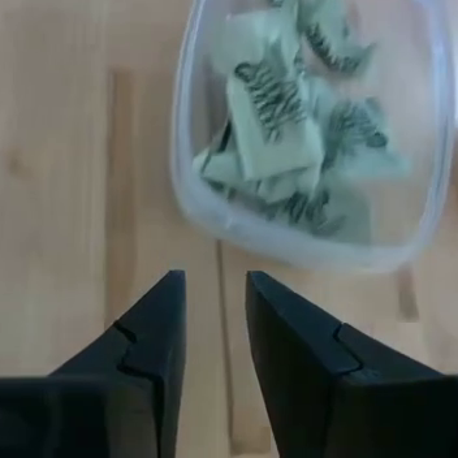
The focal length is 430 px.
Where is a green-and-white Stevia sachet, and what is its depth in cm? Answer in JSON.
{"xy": [345, 55], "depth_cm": 19.1}
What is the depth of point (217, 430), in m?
0.148
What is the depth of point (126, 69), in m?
0.183
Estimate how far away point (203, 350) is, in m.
0.155
